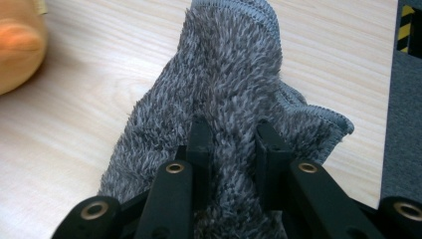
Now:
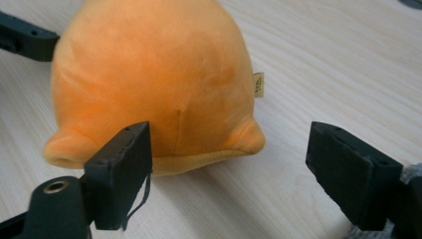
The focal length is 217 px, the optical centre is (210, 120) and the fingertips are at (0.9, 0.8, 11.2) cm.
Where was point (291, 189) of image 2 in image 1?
[111, 93]
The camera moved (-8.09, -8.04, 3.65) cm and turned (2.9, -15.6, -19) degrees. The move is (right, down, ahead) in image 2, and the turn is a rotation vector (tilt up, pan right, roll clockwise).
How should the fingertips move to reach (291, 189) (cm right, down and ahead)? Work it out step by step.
Same point in image 1: (111, 93)
Lens distortion: small
With the camera's turn undone = (111, 93) rotated by (-2.9, 15.6, 19) degrees = (186, 87)
Parallax in x = 186 - 291 = -105 px
Pixels from centre = 186 - 210 = -24 px
Depth = (focal length * move right - pixels from centre * move ahead) / parallax = (217 * (-8.09) - (-24) * 3.65) / (-105) = (-1755.53 - (-87.6)) / (-105) = -1667.93 / (-105) = 15.9 cm
Right of the camera = (x - centre x) * depth / focal length = (291 - 210) * 15.9 / 217 = 5.9 cm
Down from the camera = (y - centre y) * depth / focal length = (189 - 120) * 15.9 / 217 = 5.1 cm
Offset = (right, down, depth) - fingertips = (5.9, 5.1, 15.9) - (0.9, 0.8, 11.2) = (5.0, 4.3, 4.7) cm
Would the fingertips close on that exact spot? no
